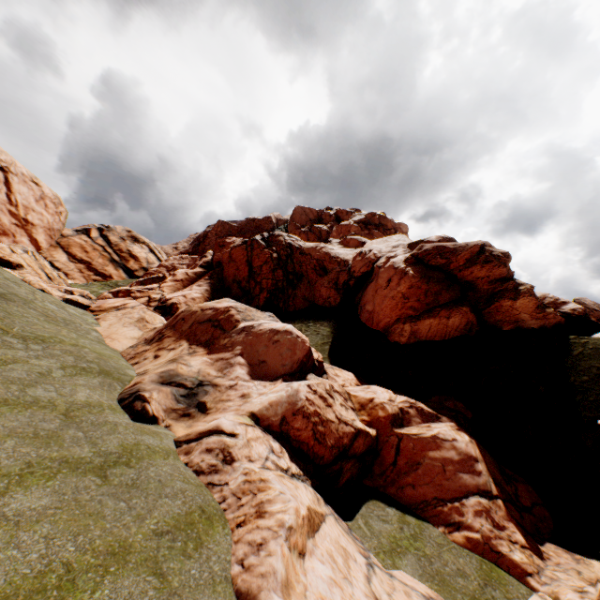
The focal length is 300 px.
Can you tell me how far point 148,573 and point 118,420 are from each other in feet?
18.8

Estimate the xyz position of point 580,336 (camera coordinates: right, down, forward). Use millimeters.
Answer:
(21439, 2756, 22906)

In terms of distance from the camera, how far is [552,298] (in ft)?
83.9

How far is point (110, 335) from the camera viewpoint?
71.4 feet

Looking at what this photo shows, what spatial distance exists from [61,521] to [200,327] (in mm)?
13099

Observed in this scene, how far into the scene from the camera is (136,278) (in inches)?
2052

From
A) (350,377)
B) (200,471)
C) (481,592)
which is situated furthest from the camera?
(350,377)

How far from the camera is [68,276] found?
147ft

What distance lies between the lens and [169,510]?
7.70 meters

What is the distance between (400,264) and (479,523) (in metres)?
20.7

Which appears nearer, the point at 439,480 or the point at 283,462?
the point at 283,462

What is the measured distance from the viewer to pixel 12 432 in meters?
8.15

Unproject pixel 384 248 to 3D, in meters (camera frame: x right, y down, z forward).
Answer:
(9.62, -5.79, 34.00)

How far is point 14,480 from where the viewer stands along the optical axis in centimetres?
691

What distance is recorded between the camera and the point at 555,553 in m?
12.6

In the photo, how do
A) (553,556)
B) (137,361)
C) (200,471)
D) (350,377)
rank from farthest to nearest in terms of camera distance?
(350,377) → (137,361) → (553,556) → (200,471)

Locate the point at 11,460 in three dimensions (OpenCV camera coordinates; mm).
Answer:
(-7072, 3944, 7359)

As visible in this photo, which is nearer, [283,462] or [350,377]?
[283,462]

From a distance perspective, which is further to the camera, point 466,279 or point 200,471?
point 466,279

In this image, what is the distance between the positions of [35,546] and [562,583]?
16779 mm

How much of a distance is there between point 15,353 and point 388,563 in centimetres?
1626

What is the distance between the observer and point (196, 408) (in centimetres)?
1353

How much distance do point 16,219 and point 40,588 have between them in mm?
52175
